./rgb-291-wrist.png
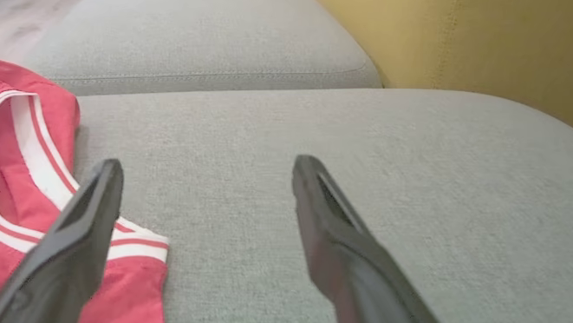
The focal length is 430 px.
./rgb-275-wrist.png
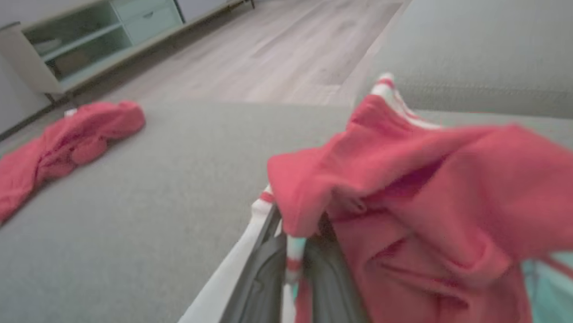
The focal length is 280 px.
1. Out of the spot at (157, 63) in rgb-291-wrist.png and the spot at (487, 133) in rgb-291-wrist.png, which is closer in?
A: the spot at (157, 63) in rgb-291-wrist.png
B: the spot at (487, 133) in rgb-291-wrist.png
B: the spot at (487, 133) in rgb-291-wrist.png
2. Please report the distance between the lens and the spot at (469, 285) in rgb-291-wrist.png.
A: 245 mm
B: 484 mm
A: 245 mm
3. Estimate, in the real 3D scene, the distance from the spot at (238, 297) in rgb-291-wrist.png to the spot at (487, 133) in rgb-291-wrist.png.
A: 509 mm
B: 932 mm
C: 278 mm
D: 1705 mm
C: 278 mm
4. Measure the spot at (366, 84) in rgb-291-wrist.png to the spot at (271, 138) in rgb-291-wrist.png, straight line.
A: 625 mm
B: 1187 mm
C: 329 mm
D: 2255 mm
C: 329 mm
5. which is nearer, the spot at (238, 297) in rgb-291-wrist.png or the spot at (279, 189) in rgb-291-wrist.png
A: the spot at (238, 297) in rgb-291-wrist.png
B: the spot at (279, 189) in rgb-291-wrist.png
A: the spot at (238, 297) in rgb-291-wrist.png
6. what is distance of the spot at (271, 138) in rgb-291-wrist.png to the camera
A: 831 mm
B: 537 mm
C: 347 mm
C: 347 mm
